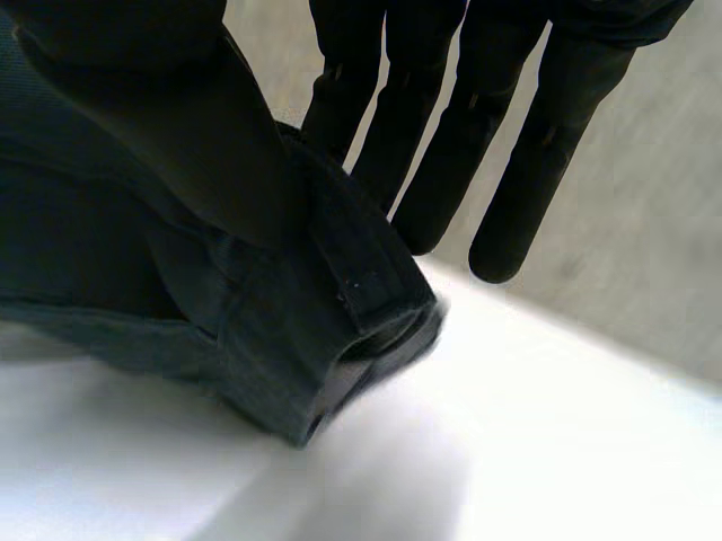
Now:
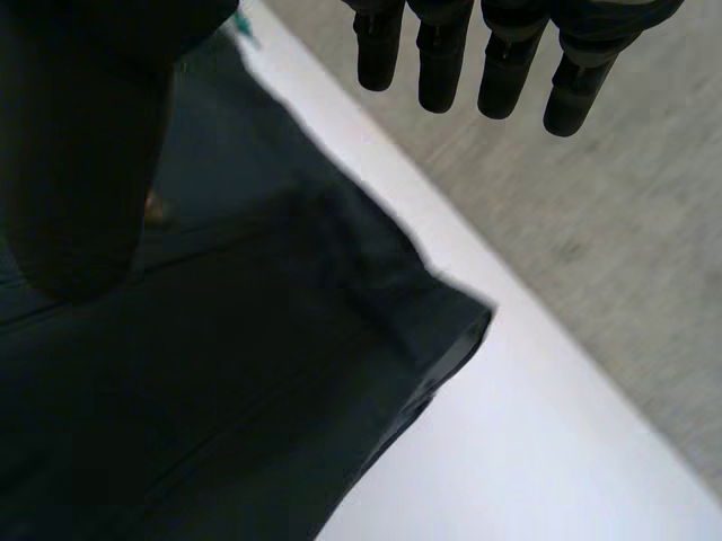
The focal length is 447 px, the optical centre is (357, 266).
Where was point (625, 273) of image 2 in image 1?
[623, 268]
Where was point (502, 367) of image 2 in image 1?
[564, 392]
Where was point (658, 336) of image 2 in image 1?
[677, 309]
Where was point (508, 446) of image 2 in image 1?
[603, 459]
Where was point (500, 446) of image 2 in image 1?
[596, 462]
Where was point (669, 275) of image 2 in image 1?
[659, 256]
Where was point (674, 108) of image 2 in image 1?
[594, 131]
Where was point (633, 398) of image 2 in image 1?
[685, 370]
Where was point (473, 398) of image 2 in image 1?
[553, 429]
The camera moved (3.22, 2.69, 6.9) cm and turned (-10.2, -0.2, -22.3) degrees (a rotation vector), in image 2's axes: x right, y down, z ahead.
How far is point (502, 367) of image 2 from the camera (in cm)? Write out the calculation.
In image 1: (564, 392)
Lens distortion: small
Corrected for the turn = (564, 392) rotated by (10.2, 0.2, 22.3) degrees = (511, 377)
Disparity in y = 377 - 367 = 10 px
Pixels from centre = 377 - 266 = 111 px
Depth = (focal length * move down - pixels from centre * move ahead) / disparity = (447 * 2.69 - 111 * 6.9) / 10 = (1202.43 - 765.9) / 10 = 436.53 / 10 = 43.7 cm
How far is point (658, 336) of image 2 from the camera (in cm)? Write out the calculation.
In image 1: (677, 309)
Lens distortion: small
Corrected for the turn = (677, 309) rotated by (10.2, 0.2, 22.3) degrees = (647, 347)
Disparity in x = 647 - 658 = -11 px
Pixels from centre = 647 - 357 = 290 px
Depth = (focal length * move right - pixels from centre * move ahead) / disparity = (447 * 3.22 - 290 * 6.9) / (-11) = (1439.34 - 2001) / (-11) = -561.66 / (-11) = 51.1 cm
